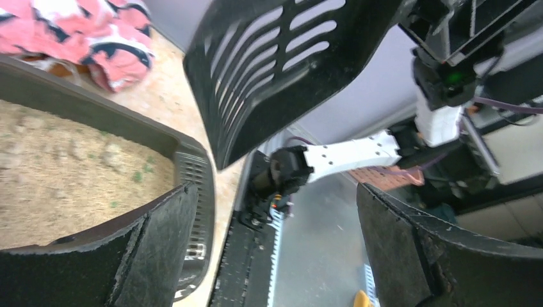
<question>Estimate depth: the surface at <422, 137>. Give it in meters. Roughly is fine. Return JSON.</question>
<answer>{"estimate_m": 0.54}</answer>
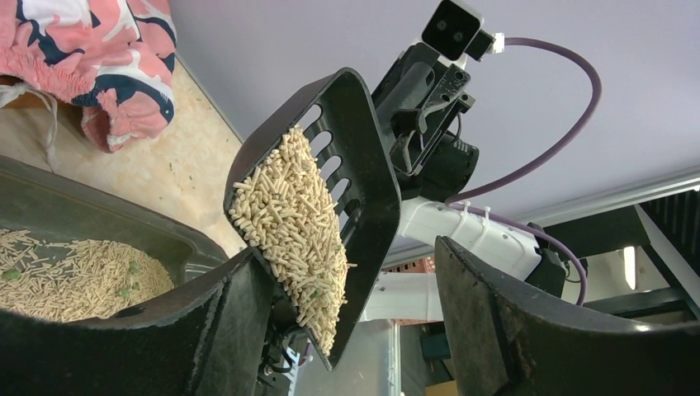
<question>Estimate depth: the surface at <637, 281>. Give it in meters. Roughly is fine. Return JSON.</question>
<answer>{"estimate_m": 3.64}</answer>
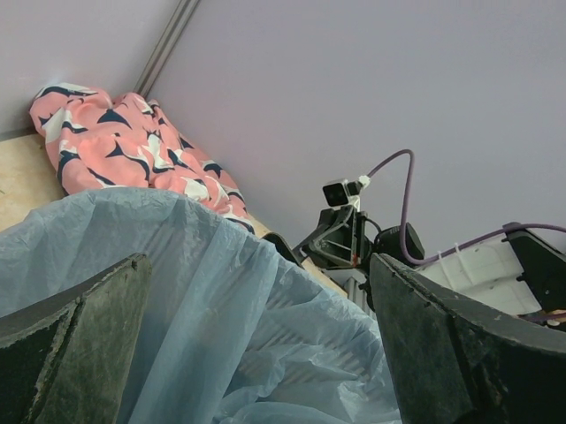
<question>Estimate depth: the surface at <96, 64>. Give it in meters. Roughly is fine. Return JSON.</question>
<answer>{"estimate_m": 0.74}</answer>
